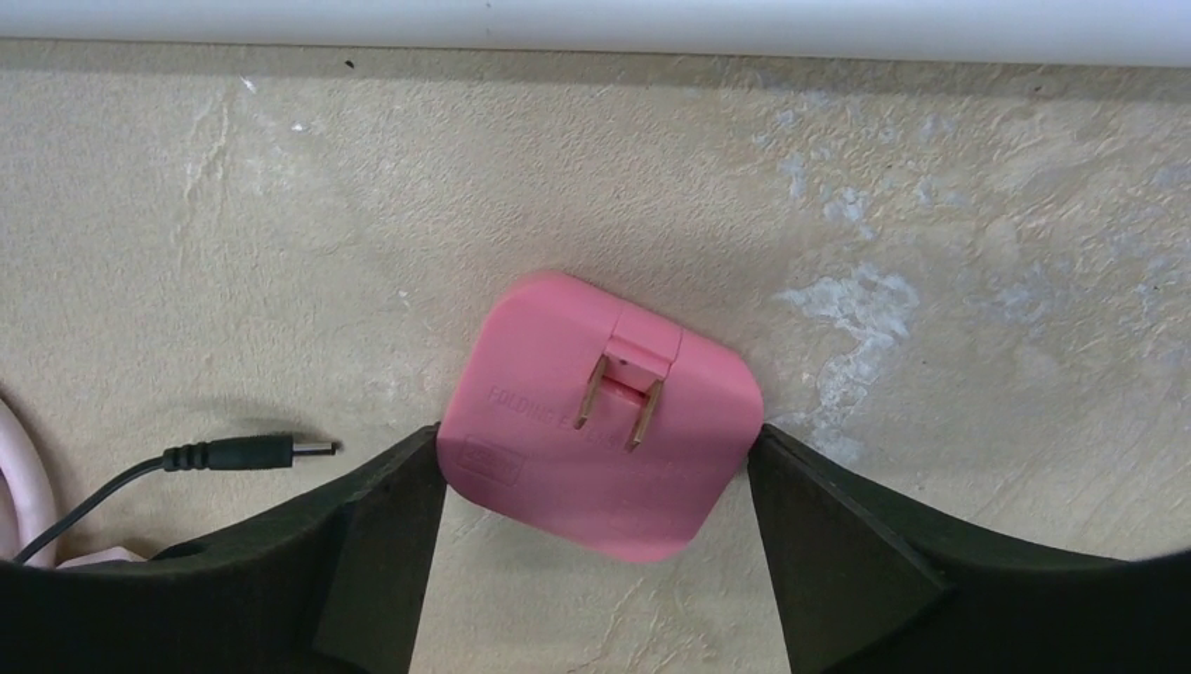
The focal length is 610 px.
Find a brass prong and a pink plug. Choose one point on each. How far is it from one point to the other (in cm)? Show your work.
Brass prong: pixel (601, 364), depth ≈ 12.5 cm
Pink plug: pixel (601, 421), depth ≈ 13.0 cm
Gap in the image plane ≈ 1.2 cm
Depth gap = 13.0 - 12.5 = 0.5 cm
Distance = sqrt(gap in the image plane^2 + depth gap^2) = sqrt(1.2^2 + 0.5^2) = 1.3 cm
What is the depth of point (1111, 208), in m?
0.134
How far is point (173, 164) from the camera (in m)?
0.132
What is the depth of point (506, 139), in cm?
13.0
